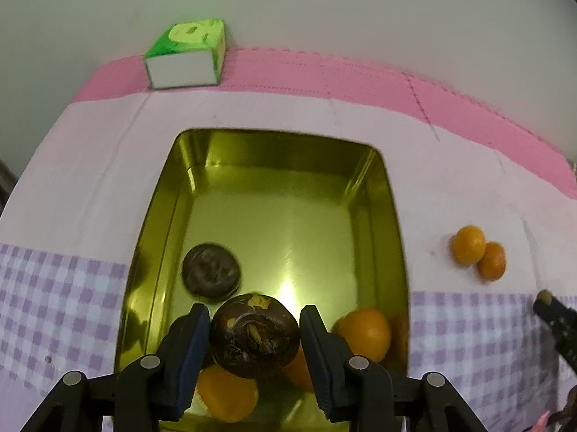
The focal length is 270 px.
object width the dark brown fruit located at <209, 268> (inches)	1.6
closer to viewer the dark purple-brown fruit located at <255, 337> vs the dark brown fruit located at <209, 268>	dark purple-brown fruit
